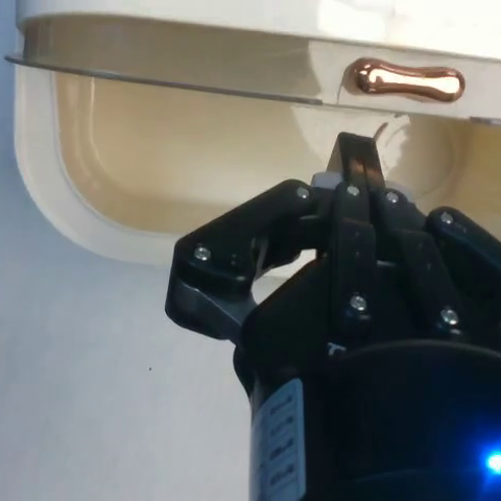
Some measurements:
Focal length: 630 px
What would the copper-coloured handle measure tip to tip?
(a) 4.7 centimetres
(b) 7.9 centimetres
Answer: a
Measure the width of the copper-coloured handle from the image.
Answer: 1.1 centimetres
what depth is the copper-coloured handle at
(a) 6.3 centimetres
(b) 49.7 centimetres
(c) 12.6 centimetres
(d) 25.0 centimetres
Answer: d
